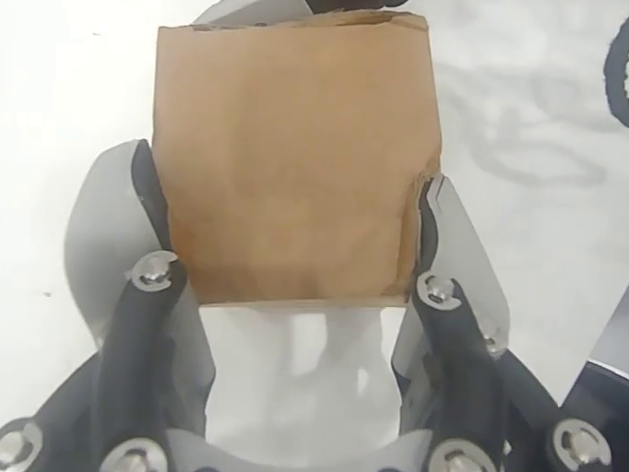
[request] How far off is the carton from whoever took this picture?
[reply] Approx. 11.7 centimetres
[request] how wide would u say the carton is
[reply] Approx. 7.7 centimetres
